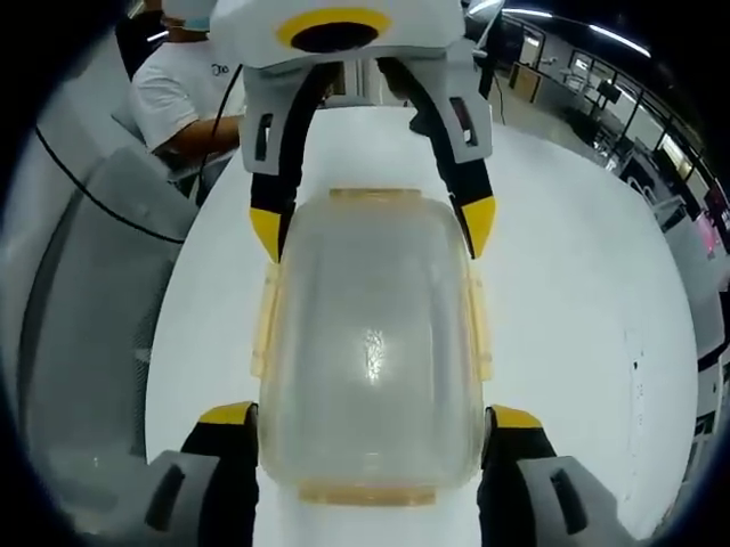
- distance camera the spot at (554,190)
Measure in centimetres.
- Around 27.0 cm
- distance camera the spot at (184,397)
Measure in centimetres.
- Around 16.2 cm
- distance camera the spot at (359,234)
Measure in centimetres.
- Around 17.7 cm
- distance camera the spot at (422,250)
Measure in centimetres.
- Around 17.3 cm
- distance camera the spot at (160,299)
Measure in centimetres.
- Around 21.8 cm
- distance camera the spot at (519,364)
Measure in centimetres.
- Around 17.1 cm
